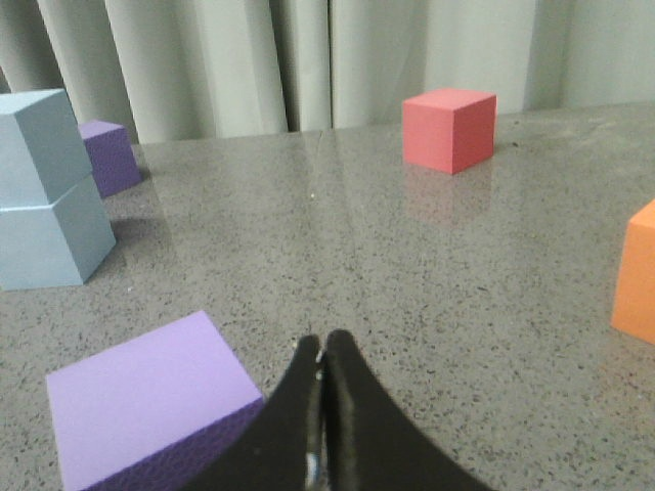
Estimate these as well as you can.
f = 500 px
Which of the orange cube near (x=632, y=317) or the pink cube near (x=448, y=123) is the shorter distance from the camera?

Measured from the camera, the closer of the orange cube near (x=632, y=317) and the pink cube near (x=448, y=123) is the orange cube.

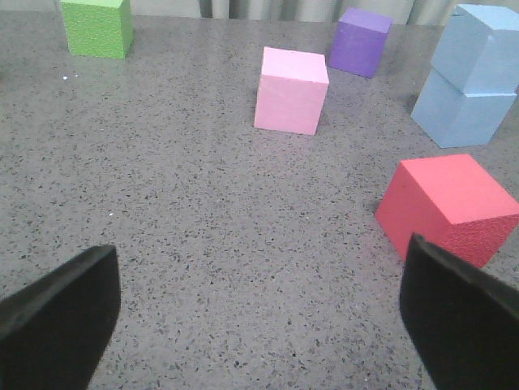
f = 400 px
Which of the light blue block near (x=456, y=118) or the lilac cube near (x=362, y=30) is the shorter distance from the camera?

Measured from the camera, the closer of the light blue block near (x=456, y=118) and the lilac cube near (x=362, y=30) is the light blue block.

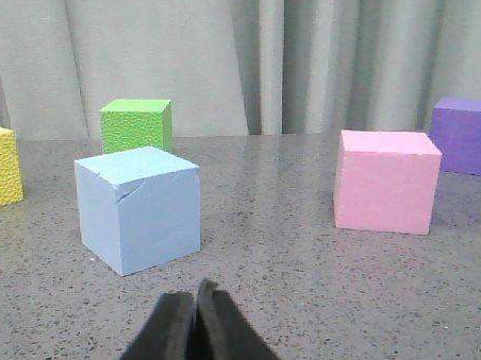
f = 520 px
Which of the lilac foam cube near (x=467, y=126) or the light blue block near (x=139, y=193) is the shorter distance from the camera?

Measured from the camera, the closer of the lilac foam cube near (x=467, y=126) and the light blue block near (x=139, y=193) is the light blue block.

